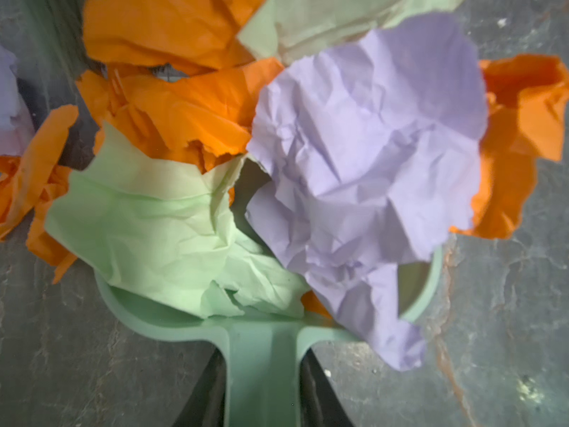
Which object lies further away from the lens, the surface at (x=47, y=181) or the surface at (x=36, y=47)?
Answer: The surface at (x=36, y=47)
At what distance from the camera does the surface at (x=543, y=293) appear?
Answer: 14.4 centimetres
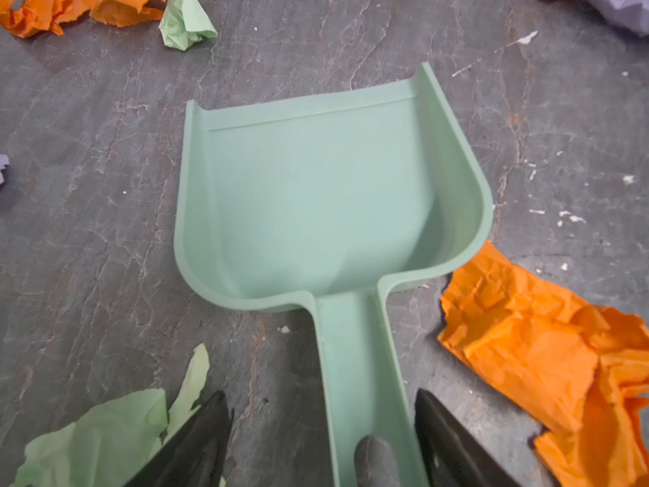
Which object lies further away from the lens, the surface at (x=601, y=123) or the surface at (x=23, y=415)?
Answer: The surface at (x=601, y=123)
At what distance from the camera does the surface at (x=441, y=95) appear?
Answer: 15.3 centimetres
